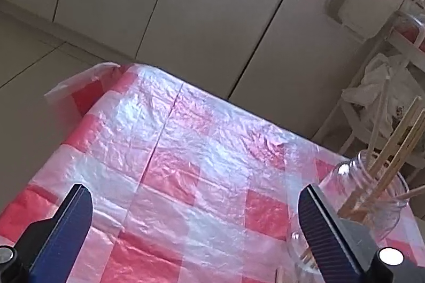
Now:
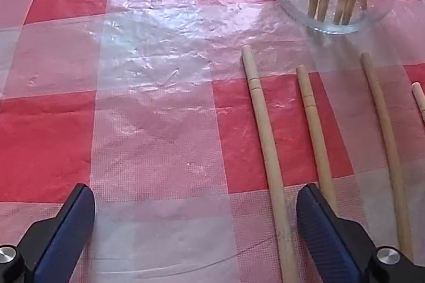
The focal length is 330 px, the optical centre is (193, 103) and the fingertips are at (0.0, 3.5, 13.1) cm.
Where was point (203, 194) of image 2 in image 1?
out of view
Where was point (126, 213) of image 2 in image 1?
out of view
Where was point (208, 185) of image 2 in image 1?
out of view
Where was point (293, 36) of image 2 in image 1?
[287, 266]
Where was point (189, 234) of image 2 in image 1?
out of view
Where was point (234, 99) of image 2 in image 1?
out of view
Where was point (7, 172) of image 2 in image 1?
[121, 278]
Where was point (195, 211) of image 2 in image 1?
out of view
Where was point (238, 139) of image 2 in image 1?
out of view
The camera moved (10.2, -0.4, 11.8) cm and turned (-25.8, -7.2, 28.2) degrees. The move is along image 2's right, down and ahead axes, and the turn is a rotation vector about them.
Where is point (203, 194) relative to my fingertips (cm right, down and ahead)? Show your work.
Match in image 1: out of view, so can't triangulate
Depth ≈ 12.7 cm
Right of the camera = (x − centre x) × depth ÷ focal length = (203 − 193) × 12.7 ÷ 330 = 0.4 cm
Down from the camera = (y − centre y) × depth ÷ focal length = (194 − 103) × 12.7 ÷ 330 = 3.5 cm
From the fingertips = (right, down, depth) − fingertips = (0.4, 3.5, 12.7) − (0.0, 3.5, 13.1) = (0.4, 0.0, -0.4) cm
Is that point where the fingertips would close? yes
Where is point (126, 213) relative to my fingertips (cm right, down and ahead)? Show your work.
Match in image 1: out of view, so can't triangulate
Depth ≈ 12.2 cm
Right of the camera ≈ -2.6 cm
Down from the camera ≈ 4.3 cm
From the fingertips = (right, down, depth) − fingertips = (-2.6, 4.3, 12.2) − (0.0, 3.5, 13.1) = (-2.6, 0.8, -0.9) cm
Is that point where the fingertips would close? maybe
